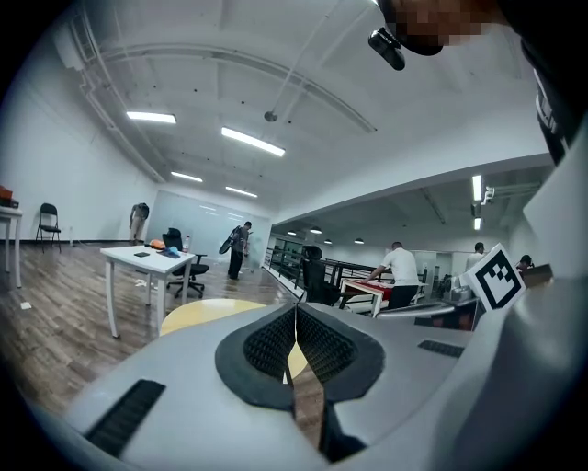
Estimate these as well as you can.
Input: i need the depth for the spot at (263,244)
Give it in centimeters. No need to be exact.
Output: I'd estimate 640 centimetres.
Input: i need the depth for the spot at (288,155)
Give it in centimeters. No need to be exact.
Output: I'd estimate 375 centimetres.
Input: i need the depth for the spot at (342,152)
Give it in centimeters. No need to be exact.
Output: I'd estimate 285 centimetres.
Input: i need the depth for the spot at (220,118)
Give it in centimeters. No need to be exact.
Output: I'd estimate 249 centimetres.
